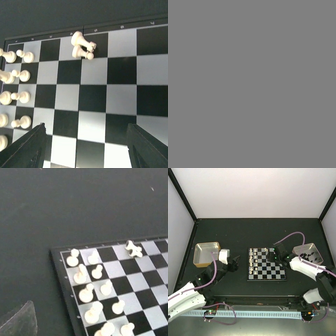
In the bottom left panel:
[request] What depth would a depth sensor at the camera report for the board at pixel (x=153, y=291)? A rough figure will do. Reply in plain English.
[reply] That's 14in.
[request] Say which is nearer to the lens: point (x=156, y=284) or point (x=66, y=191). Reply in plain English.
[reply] Going with point (x=156, y=284).
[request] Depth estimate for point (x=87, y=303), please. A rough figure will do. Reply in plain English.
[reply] 13in from the camera.
